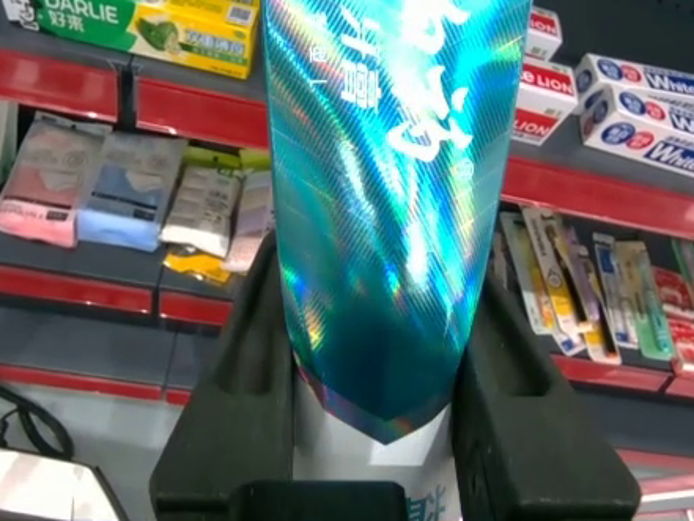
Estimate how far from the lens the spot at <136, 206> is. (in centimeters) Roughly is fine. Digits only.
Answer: 76
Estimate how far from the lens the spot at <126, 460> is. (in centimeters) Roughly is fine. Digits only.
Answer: 110
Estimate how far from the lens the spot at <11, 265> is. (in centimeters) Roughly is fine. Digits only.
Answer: 73
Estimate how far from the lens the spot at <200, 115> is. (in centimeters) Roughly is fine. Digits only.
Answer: 42
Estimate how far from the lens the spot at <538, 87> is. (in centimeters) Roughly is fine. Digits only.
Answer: 43
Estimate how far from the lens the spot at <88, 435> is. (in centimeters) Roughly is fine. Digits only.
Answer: 110
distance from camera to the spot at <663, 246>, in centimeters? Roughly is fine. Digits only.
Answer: 107
